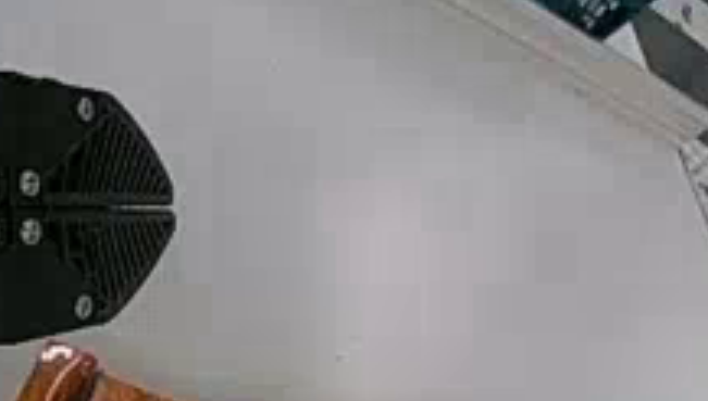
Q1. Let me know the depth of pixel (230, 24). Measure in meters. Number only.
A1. 0.360

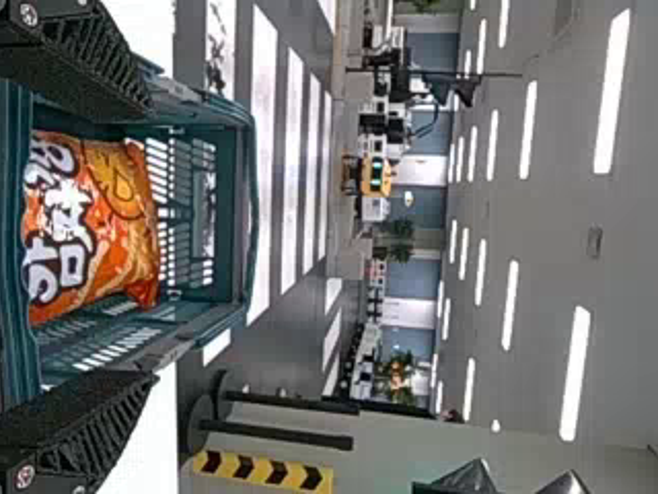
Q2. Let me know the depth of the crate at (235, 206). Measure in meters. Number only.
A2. 0.446

